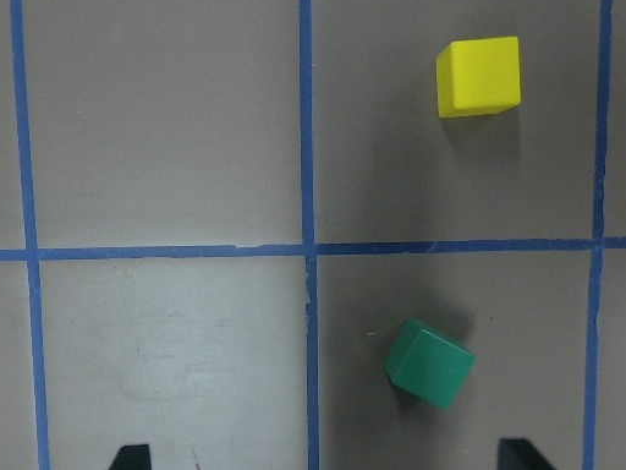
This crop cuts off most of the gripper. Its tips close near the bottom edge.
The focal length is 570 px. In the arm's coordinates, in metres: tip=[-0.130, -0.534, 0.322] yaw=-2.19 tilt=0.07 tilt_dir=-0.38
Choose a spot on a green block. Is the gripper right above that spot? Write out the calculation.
Green block: pixel (426, 364)
Where the gripper would land: (300, 300)
Gap right in the picture ≈ 0.095 m
Gap up in the picture ≈ -0.044 m
Picture right, in the arm's axes = (cos(yaw), sin(yaw)) = (cos(-2.19), sin(-2.19)) = (-0.580, -0.814)
Picture up, in the arm's axes = (-sin(yaw), cos(yaw)) = (0.814, -0.580)
Move = gap right × picture right + gap up × picture up = 0.095 × (-0.580, -0.814) + (-0.044) × (0.814, -0.580) = (-0.091, -0.052) m
Goal = tip + move = (-0.130, -0.534) + (-0.091, -0.052) = (-0.221, -0.586) m
Length of the move = √((-0.091)² + (-0.052)²) = 0.105 m
Lined up (within 0.02 m)? 0.105 ≥ 0.02, so no
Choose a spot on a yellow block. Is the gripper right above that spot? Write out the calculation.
Yellow block: pixel (477, 71)
Where the gripper would land: (300, 300)
Gap right in the picture ≈ 0.132 m
Gap up in the picture ≈ 0.174 m
Picture right, in the arm's axes = (cos(yaw), sin(yaw)) = (cos(-2.19), sin(-2.19)) = (-0.580, -0.814)
Picture up, in the arm's axes = (-sin(yaw), cos(yaw)) = (0.814, -0.580)
Move = gap right × picture right + gap up × picture up = 0.132 × (-0.580, -0.814) + 0.174 × (0.814, -0.580) = (0.065, -0.208) m
Goal = tip + move = (-0.130, -0.534) + (0.065, -0.208) = (-0.065, -0.742) m
Length of the move = √(0.065² + (-0.208)²) = 0.218 m
Lined up (within 0.02 m)? 0.218 ≥ 0.02, so no
